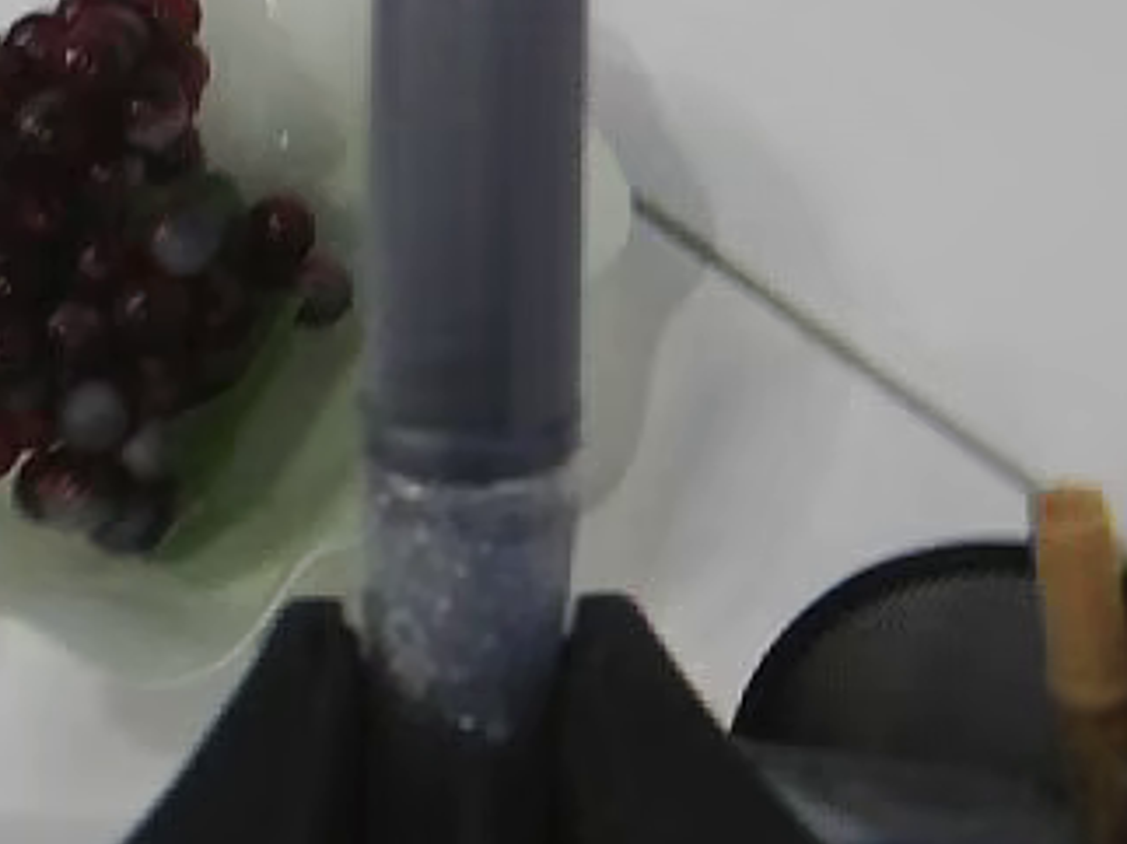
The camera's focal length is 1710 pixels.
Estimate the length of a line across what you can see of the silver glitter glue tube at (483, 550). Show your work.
Real size ~ 1.2 cm
Opposite edges: (370, 548), (570, 552)
Size in pixels = sqrt((570 - 370)**2 + (552 - 548)**2) = 200 px
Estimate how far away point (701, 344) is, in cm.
43.1
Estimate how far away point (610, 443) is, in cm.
42.1
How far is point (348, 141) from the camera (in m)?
0.485
